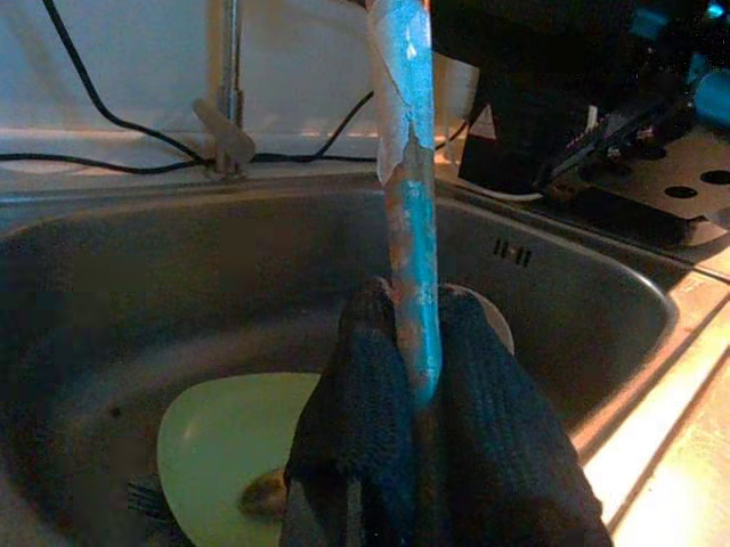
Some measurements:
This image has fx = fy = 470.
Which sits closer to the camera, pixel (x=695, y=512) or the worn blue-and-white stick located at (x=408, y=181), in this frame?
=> The nearer one is the worn blue-and-white stick located at (x=408, y=181).
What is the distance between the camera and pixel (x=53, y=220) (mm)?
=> I'd estimate 346 mm.
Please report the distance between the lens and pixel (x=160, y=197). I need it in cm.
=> Maybe 39.8 cm.
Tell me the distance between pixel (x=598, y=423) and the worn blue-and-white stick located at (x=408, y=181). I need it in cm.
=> 17.6 cm or so.
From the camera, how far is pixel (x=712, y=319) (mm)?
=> 324 mm.
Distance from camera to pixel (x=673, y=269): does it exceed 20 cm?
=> yes
